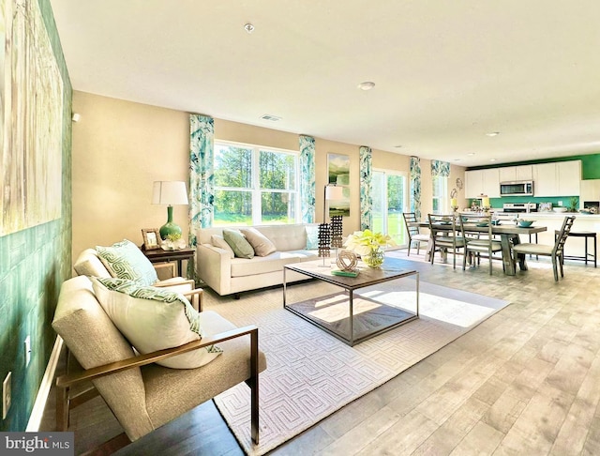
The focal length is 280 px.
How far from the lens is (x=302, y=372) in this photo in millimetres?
1997

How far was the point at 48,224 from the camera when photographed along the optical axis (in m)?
1.92

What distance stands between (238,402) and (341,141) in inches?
215

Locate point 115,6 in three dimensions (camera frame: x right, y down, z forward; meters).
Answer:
(-1.30, -1.56, 2.01)

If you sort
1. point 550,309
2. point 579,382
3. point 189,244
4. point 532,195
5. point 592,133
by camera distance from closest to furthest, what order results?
point 579,382 → point 550,309 → point 189,244 → point 592,133 → point 532,195

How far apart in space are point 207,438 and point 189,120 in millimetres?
4033

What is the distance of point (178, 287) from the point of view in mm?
2420

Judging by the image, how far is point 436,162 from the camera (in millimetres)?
8562

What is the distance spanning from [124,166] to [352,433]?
156 inches

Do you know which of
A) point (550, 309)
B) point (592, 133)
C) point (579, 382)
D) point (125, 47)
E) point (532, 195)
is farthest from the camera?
point (532, 195)

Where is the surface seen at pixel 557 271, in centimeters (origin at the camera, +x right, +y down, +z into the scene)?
(405, 69, 448)

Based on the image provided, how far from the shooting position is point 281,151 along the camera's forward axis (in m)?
5.30

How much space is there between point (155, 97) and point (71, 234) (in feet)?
6.49

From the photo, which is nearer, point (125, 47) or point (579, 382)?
point (579, 382)

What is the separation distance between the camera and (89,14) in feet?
6.88

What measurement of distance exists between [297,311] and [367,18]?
2689 mm

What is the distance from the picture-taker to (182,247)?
3.61 m

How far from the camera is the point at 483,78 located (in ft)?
10.1

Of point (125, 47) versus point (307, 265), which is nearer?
point (125, 47)

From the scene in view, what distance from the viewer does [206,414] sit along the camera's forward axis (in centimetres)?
161

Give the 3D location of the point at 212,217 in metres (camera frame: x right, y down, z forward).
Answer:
(-1.36, -0.17, 4.43)

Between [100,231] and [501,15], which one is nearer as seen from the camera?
[501,15]

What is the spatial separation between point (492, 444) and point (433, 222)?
199 inches
